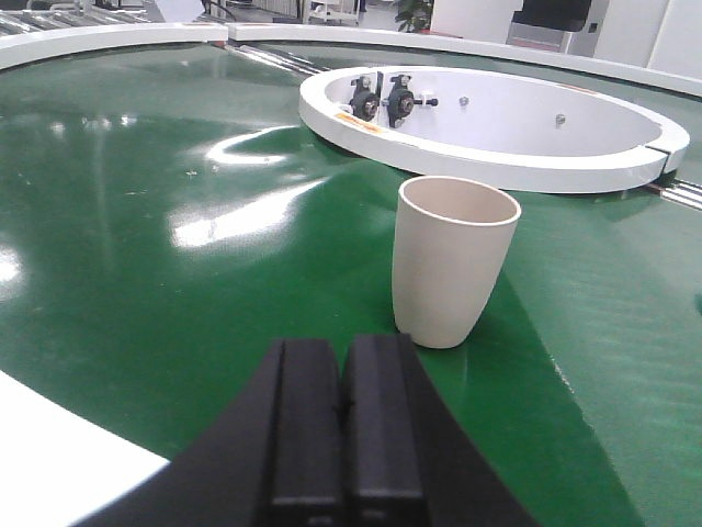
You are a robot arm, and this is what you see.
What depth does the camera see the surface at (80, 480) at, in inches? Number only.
10.1
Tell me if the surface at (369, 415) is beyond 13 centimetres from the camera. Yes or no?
no
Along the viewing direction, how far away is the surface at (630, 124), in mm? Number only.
936
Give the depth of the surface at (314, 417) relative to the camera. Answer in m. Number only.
0.092
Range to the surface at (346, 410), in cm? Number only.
9.4
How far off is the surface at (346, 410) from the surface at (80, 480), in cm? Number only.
22.1
